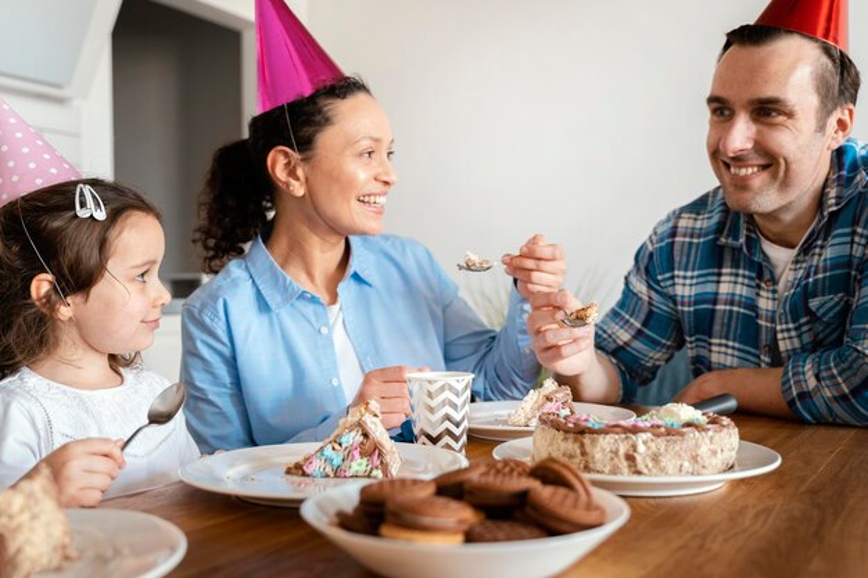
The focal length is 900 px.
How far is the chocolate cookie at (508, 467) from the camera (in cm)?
70.2
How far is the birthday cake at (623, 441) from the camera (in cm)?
96.2
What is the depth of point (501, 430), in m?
1.381
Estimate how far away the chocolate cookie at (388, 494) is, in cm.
64.0
